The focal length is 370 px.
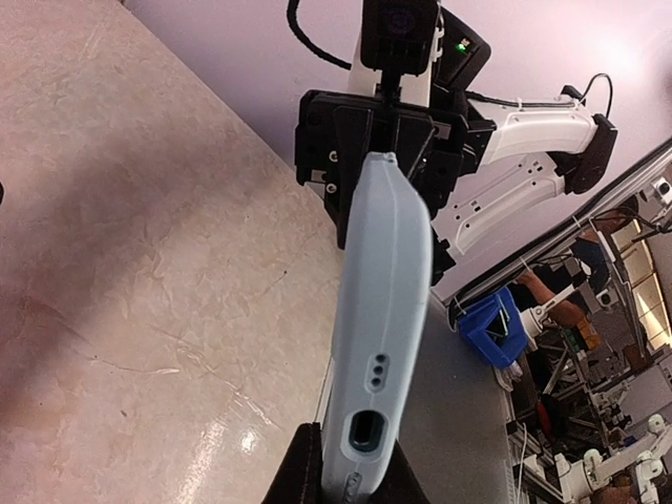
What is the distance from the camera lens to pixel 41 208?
0.240 metres

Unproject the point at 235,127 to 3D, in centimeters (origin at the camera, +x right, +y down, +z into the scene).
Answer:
(-16.9, -20.8, 57.9)

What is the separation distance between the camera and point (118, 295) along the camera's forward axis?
26.4 cm

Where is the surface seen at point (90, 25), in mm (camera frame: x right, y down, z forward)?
(-386, -356, 414)

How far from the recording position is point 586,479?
2.179 ft

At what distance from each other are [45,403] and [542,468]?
0.947m

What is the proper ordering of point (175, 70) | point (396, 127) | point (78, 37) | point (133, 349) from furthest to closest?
point (175, 70)
point (78, 37)
point (133, 349)
point (396, 127)

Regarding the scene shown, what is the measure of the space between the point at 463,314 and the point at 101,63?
0.839m

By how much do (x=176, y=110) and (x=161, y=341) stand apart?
0.354m

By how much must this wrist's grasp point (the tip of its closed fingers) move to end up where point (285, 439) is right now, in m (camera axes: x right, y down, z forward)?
(-0.049, 0.119, 0.212)

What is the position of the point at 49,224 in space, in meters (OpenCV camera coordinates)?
(-0.236, -0.024, 0.241)

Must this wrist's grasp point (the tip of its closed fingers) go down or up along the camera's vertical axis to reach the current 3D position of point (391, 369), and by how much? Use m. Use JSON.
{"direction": "up", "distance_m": 0.034}

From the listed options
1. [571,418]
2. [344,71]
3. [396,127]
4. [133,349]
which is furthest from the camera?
[571,418]

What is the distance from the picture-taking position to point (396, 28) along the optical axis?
5.99 inches

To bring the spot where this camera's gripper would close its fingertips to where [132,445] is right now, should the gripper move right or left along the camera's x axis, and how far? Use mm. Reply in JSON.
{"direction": "left", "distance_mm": 141}

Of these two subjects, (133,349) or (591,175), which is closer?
(133,349)

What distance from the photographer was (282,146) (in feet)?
2.293

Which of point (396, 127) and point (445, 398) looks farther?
point (445, 398)

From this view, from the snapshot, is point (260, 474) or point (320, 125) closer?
point (320, 125)

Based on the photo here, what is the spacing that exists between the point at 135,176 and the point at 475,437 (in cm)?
64.8

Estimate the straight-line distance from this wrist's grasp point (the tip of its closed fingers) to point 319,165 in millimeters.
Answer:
164

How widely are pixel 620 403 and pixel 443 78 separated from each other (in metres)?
3.676

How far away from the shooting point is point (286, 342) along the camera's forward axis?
0.385m

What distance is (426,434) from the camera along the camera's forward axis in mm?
469

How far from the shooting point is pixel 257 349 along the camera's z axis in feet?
1.146

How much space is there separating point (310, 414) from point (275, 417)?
0.046 metres

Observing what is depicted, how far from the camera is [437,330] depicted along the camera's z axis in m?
0.705
